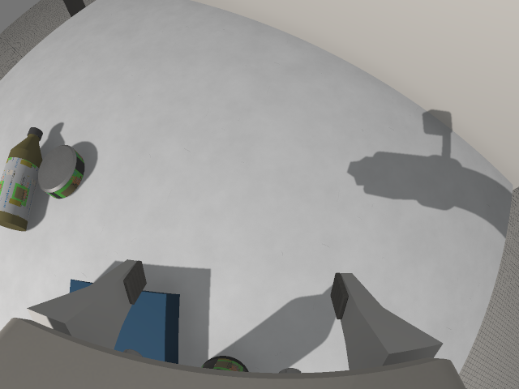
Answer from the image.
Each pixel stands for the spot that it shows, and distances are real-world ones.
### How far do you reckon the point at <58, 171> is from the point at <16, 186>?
0.08 meters.

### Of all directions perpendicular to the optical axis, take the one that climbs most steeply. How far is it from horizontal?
21°.

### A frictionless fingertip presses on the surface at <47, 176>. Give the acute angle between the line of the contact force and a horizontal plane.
90°.

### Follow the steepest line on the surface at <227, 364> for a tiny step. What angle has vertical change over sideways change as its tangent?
90°.

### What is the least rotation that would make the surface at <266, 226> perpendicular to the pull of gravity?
0°.

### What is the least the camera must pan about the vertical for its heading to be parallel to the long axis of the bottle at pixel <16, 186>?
4°.

